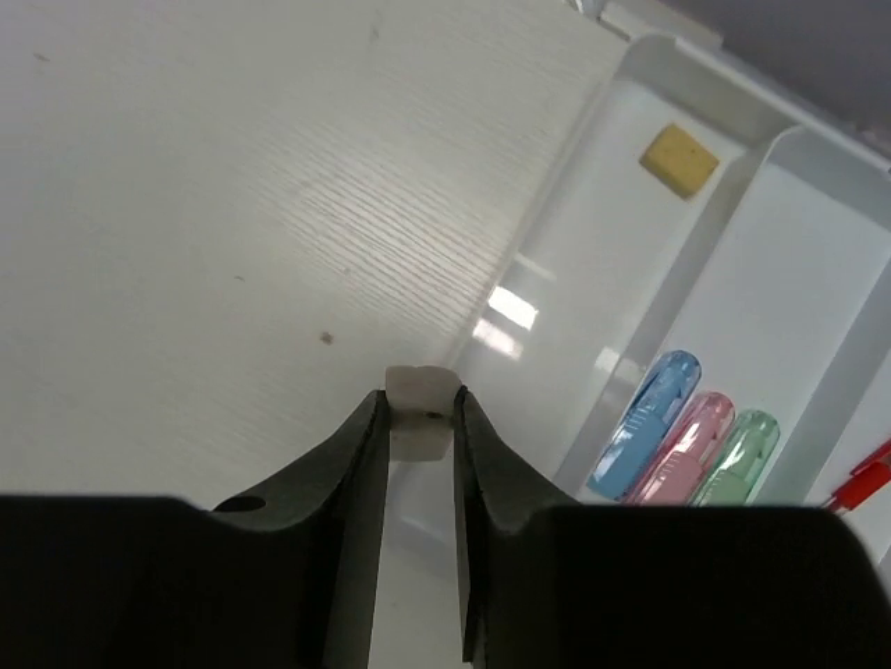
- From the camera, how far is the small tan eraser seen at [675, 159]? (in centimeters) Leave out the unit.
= 28
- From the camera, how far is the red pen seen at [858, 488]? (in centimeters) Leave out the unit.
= 29
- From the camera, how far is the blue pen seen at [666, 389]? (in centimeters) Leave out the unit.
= 28
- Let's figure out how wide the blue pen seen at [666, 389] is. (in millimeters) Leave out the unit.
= 23
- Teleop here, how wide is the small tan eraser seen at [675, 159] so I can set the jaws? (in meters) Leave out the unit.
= 0.03
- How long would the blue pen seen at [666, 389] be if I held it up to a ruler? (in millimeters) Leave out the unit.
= 85
